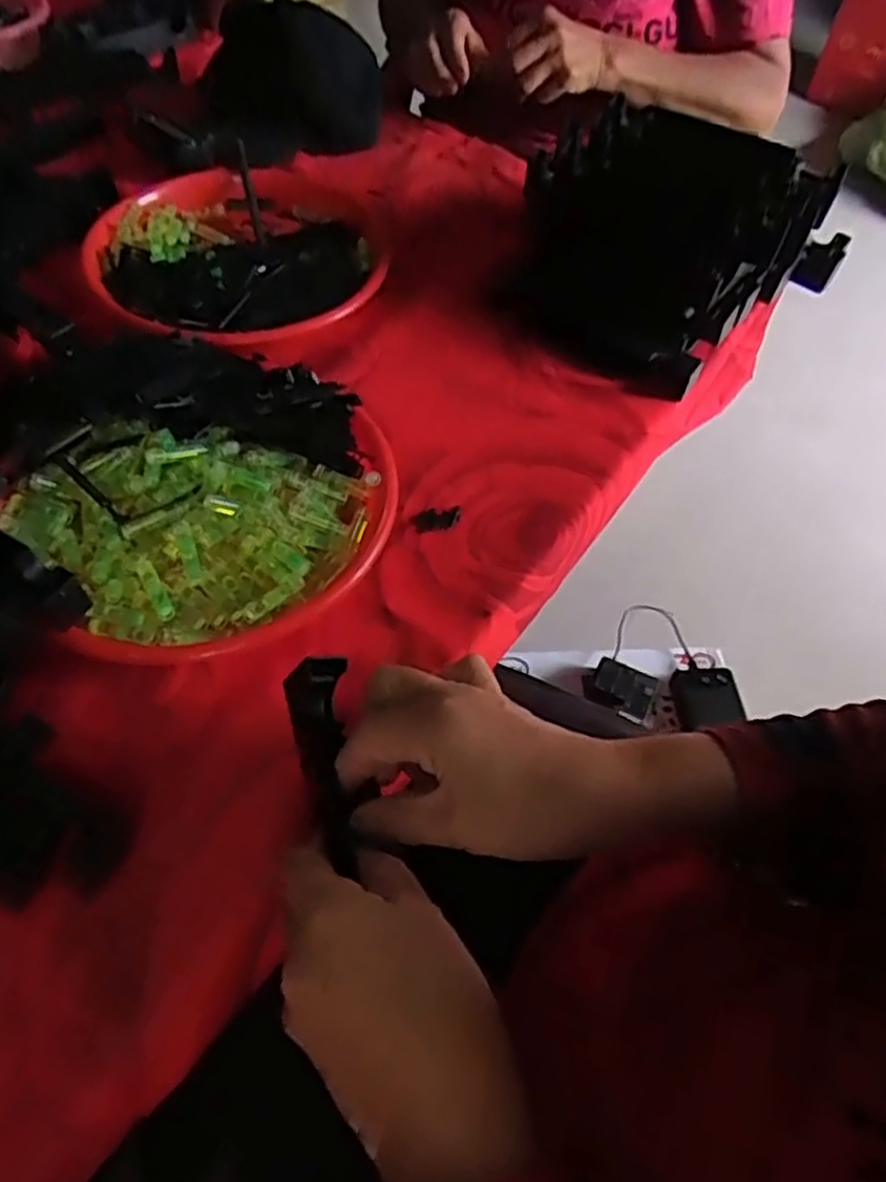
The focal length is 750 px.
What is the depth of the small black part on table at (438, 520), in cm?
51.5
